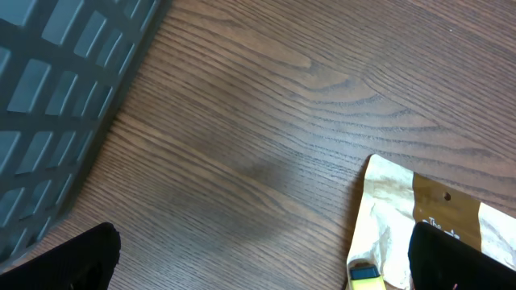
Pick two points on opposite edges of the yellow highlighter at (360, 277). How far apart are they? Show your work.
True size ≈ 2.5 cm
Edges: (349, 277), (381, 277)
Apparent size = 381 − 349 = 32 px
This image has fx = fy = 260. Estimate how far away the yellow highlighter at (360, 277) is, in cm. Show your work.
Depth = focal length × true size ÷ apparent size = 260 × 2.5 ÷ 32 = 20.3 cm
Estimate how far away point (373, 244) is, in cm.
22.4
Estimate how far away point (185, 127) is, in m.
0.239
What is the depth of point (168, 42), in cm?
23.8
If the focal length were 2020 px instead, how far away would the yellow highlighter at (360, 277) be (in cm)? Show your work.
Depth = focal length × true size ÷ apparent size = 2020 × 2.5 ÷ 32 = 157.8 cm
